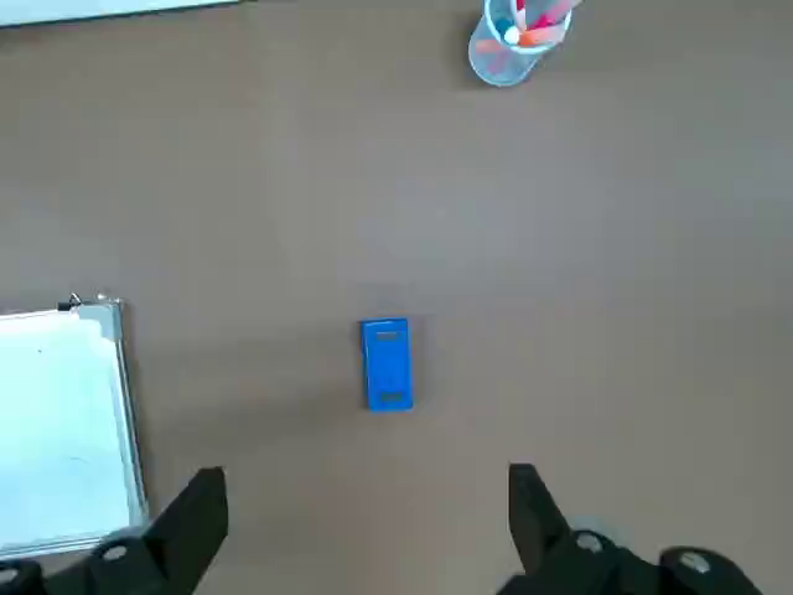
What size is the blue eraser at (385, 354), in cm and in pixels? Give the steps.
Physical span ≈ 11.0 cm
Edge pixels: (384, 318), (389, 410)
Apparent span = √((389 − 384)² + (410 − 318)²) = 92 px
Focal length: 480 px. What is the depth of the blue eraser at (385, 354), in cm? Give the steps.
Distance = focal length × physical span ÷ apparent span = 480 × 11.0 ÷ 92 = 57.4 cm
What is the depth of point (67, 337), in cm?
57.0
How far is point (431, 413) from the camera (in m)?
0.60
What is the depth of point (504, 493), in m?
0.61
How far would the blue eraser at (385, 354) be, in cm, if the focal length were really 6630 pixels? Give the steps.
Distance = focal length × physical span ÷ apparent span = 6630 × 11.0 ÷ 92 = 792.7 cm
